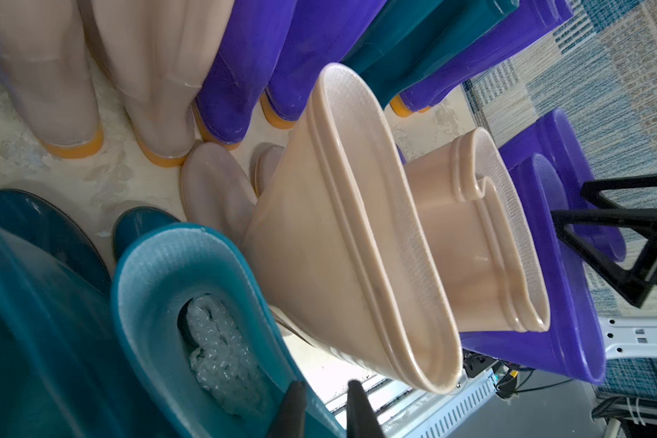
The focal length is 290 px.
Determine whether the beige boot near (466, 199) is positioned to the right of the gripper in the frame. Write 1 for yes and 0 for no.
1

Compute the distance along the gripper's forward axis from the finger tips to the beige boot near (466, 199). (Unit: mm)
134 millimeters.

